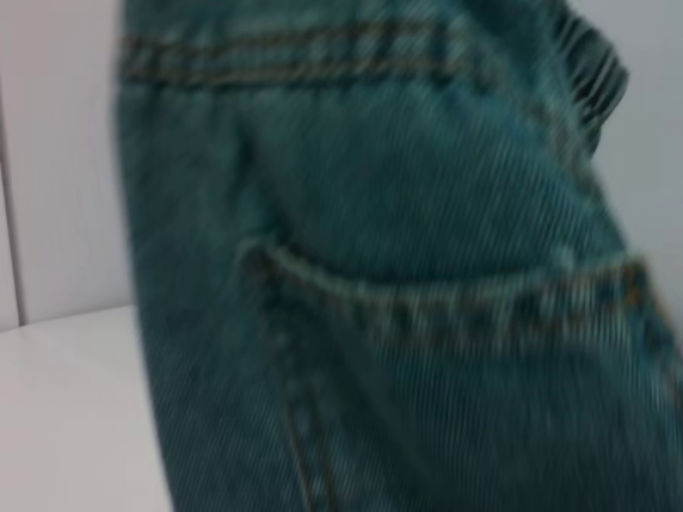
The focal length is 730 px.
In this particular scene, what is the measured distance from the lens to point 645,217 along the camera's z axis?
2.407ft

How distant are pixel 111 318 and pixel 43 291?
9.1 centimetres

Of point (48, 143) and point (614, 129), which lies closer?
point (614, 129)

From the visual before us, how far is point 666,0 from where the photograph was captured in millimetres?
698

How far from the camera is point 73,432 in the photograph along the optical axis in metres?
0.549

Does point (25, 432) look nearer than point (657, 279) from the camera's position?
Yes

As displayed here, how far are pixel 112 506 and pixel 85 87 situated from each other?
67.7cm

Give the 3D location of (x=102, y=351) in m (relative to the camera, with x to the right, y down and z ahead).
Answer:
(-0.254, 0.101, 0.780)

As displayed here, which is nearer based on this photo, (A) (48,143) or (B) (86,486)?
(B) (86,486)

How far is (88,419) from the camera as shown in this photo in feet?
1.882

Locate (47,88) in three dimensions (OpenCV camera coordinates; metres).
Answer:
(-0.369, -0.210, 0.924)

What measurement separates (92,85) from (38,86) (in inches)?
2.75

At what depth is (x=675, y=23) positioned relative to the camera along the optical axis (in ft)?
2.277

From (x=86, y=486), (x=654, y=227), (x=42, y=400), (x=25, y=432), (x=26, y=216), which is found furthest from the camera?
(x=26, y=216)

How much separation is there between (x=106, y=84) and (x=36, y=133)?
0.118m

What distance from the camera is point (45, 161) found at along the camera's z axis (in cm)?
92.8

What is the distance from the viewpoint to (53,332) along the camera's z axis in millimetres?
883

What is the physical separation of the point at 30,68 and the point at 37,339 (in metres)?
0.334

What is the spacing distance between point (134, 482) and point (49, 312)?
55.4 cm

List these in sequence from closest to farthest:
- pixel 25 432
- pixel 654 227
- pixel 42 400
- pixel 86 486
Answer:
pixel 86 486
pixel 25 432
pixel 42 400
pixel 654 227

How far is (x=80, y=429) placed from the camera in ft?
1.817

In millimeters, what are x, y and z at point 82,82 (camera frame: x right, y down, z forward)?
(-336, -226, 955)

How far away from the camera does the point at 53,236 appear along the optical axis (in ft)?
3.084
